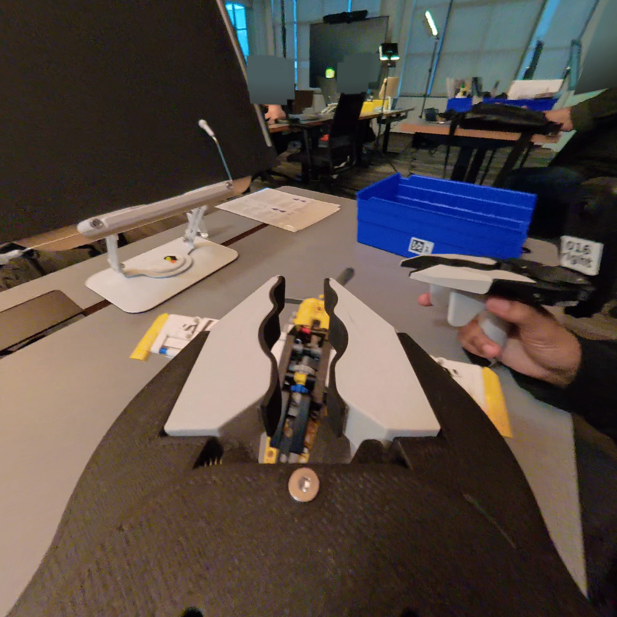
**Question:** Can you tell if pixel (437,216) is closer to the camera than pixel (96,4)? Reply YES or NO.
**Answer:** NO

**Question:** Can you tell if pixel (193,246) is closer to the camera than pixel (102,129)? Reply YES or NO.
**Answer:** NO

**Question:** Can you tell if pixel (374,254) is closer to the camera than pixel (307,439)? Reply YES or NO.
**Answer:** NO

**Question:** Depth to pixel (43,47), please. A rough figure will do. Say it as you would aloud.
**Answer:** ten inches

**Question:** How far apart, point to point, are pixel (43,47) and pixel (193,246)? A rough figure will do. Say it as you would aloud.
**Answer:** twelve inches

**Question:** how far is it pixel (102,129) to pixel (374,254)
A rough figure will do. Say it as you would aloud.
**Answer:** eighteen inches

